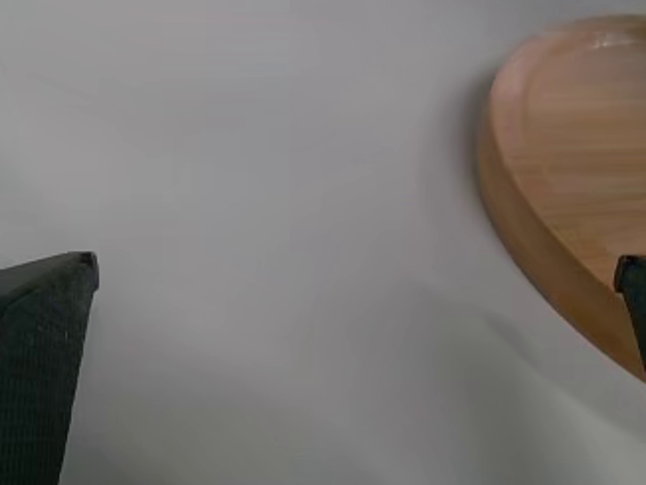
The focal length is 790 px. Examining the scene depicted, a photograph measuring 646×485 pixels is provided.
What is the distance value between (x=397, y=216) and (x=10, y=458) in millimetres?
109

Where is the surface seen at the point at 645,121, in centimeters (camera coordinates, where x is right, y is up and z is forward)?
(7.6, 2.9, 18.8)

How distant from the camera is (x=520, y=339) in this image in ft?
0.491

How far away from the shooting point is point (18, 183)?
0.492 ft

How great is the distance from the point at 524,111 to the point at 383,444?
0.092m

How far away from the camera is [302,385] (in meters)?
0.131

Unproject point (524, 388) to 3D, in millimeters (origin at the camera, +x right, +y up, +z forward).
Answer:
(36, -26, 141)

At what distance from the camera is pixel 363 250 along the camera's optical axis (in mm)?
159

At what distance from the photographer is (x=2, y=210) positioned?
0.144m

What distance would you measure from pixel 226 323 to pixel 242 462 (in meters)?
0.026

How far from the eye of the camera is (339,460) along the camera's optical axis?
0.403 feet

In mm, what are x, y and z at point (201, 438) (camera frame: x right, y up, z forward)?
(-19, -30, 120)

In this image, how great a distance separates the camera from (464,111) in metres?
0.200

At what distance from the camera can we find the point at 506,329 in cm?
15.1

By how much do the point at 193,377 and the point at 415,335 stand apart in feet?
0.139

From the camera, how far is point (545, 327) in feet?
0.502
